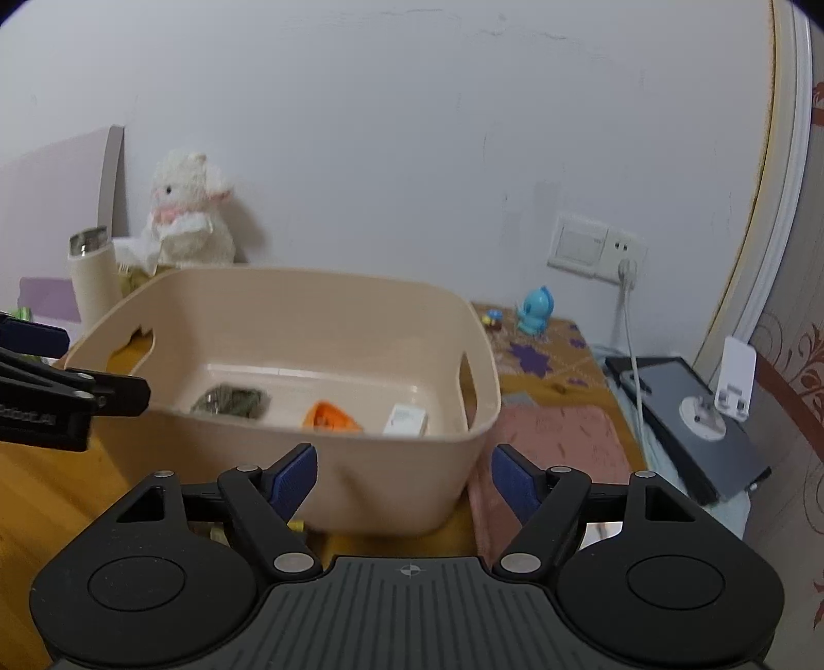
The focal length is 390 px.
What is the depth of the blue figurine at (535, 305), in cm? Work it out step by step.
Physical size ≈ 7.5 cm
Edges: (525, 333), (544, 286)
Size in pixels = √((544 - 525)² + (333 - 286)²) = 51 px
Distance from the camera = focal length · physical size / size in pixels = 390 · 7.5 / 51 = 57.4 cm
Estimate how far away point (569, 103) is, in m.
0.432
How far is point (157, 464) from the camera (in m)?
0.203
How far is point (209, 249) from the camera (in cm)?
49.9
